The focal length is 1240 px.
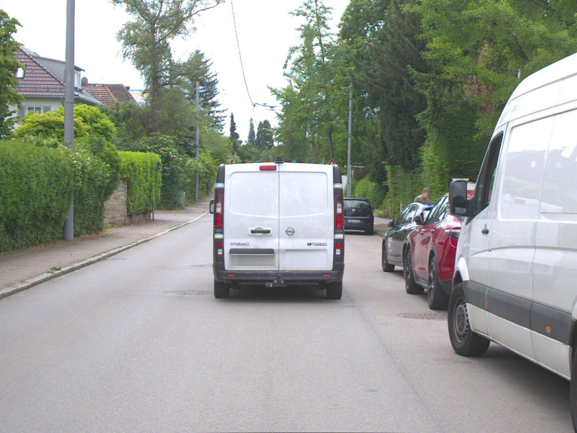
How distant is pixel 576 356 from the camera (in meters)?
8.00

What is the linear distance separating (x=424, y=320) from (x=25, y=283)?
7735 millimetres

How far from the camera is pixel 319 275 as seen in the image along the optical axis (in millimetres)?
16464

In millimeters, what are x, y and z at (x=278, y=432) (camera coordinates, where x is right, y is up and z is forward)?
(-65, -1371, 7924)

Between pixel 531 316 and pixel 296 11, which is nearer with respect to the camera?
pixel 531 316

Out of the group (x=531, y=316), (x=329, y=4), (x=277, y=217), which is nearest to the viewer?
(x=531, y=316)

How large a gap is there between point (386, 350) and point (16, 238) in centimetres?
1689

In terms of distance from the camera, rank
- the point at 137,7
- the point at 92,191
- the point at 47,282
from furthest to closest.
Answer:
the point at 137,7
the point at 92,191
the point at 47,282

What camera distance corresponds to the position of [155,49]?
75230mm

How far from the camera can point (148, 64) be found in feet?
247

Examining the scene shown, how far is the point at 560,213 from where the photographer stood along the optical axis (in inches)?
337

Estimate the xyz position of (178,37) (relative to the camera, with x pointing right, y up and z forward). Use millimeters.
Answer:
(-6902, 11136, 77505)

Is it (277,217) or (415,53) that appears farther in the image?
(415,53)

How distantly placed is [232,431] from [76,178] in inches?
1002

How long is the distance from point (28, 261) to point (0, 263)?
4.04 feet

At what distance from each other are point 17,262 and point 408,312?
414 inches

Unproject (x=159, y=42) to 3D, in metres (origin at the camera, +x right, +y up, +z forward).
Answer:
(-7.93, 10.61, 76.12)

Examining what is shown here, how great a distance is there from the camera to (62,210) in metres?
32.0

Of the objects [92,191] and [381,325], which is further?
[92,191]

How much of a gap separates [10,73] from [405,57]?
19.5 m

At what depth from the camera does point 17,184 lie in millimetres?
25807

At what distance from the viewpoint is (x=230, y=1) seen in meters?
75.5

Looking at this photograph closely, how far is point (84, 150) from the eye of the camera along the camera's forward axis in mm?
34040
